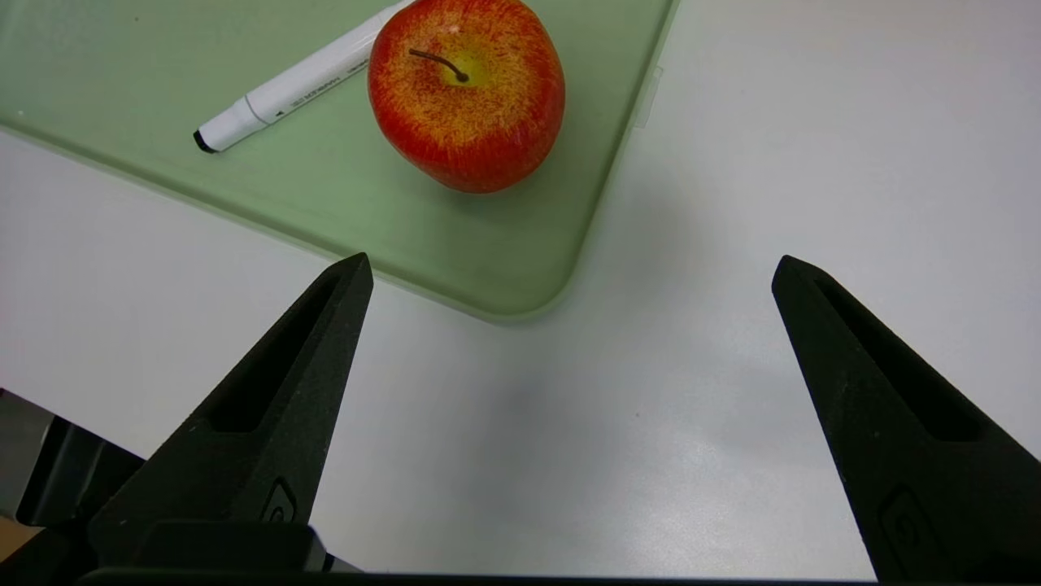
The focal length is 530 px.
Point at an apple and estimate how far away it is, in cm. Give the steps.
Location: (464, 66)
Opposite edges: (369, 96), (564, 96)
Apparent size = 564 - 369 = 195 px
Physical size: about 7.5 cm
Distance = focal length * physical size / apparent size = 530 * 7.5 / 195 = 20.4 cm
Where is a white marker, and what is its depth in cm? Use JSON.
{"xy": [337, 59], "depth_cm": 26.2}
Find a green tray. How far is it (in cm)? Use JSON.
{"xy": [120, 67], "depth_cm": 30.1}
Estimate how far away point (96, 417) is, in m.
0.296
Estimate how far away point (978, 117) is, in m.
0.227
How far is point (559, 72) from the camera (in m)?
0.205
